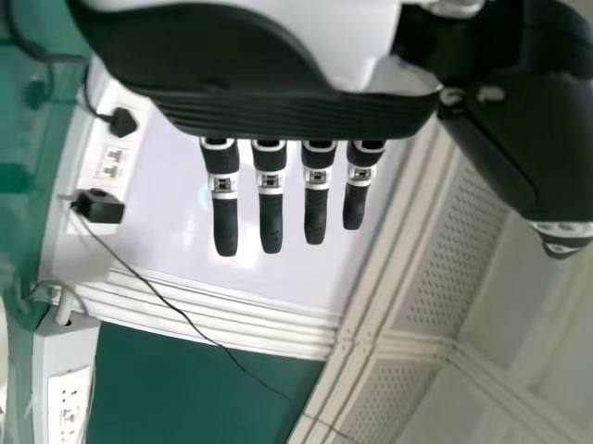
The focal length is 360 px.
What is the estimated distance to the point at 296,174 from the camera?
2.056ft

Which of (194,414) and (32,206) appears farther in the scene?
(194,414)

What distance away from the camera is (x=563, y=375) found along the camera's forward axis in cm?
60.0

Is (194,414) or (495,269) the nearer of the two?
(194,414)

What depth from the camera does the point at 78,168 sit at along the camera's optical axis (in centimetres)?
41.1

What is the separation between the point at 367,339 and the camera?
74.6cm

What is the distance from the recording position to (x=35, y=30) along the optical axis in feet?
0.682

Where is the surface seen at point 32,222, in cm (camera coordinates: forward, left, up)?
(35.0, 32.1, -1.3)

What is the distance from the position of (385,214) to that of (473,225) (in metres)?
0.272

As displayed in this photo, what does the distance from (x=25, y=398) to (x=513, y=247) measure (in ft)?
3.546

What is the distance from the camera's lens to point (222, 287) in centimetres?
63.1

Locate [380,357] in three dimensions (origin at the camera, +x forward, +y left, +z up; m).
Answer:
(0.793, -0.179, -0.345)

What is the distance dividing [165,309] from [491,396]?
767mm

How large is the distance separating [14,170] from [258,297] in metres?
0.481

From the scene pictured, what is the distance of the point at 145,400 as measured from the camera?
631 millimetres

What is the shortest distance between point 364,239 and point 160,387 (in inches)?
20.21

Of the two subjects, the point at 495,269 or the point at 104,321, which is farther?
the point at 495,269

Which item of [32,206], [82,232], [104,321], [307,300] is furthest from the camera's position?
[307,300]

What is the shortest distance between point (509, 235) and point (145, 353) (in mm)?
891

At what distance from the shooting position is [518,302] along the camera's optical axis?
0.763 m

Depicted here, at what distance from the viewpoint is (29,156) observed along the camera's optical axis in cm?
28.8

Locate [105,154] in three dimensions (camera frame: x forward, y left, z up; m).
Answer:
(0.435, 0.268, 0.078)

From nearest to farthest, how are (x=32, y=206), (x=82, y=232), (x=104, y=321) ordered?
(x=32, y=206), (x=82, y=232), (x=104, y=321)
